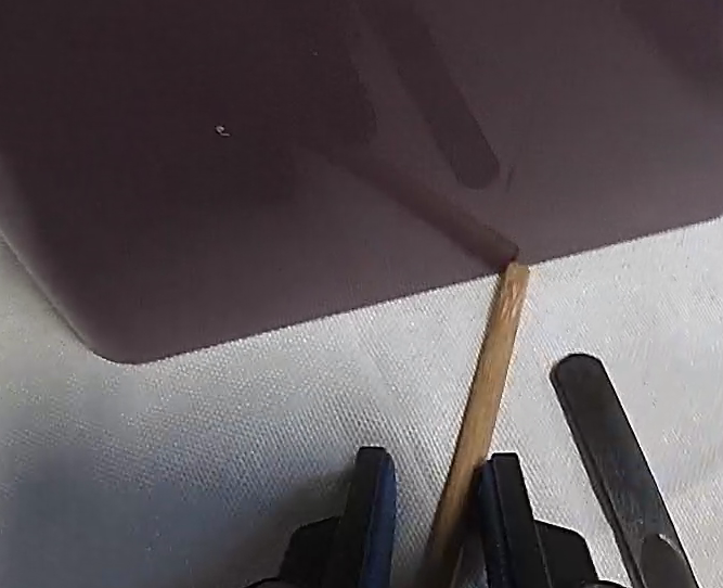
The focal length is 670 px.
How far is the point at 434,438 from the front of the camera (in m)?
0.130

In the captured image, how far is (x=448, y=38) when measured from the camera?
80 mm

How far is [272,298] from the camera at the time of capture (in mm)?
124

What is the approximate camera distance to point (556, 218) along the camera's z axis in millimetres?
130

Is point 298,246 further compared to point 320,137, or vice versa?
point 298,246

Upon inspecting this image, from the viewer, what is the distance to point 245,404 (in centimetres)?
13.2

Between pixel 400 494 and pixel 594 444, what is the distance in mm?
41

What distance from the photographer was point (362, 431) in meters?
0.130

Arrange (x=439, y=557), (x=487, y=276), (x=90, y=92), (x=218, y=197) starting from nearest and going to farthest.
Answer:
(x=90, y=92) < (x=218, y=197) < (x=439, y=557) < (x=487, y=276)

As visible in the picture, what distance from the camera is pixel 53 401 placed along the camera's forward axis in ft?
0.427

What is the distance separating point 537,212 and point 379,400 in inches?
1.92

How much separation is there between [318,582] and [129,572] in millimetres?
48

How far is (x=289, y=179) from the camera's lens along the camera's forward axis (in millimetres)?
96

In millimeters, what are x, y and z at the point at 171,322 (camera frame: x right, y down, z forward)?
(-35, 5, 121)

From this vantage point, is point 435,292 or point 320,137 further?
point 435,292

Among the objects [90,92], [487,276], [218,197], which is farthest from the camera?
[487,276]

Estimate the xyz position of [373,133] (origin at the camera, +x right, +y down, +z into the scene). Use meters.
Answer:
(0.001, -0.023, 0.092)

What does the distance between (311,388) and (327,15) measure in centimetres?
8.1

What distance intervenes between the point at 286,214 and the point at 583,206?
0.203 ft

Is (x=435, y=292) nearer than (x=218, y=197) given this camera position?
No

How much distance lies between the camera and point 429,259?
0.130 meters

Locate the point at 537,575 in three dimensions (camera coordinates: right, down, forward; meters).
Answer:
(0.023, 0.039, 0.084)

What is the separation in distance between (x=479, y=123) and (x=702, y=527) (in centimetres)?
9.4
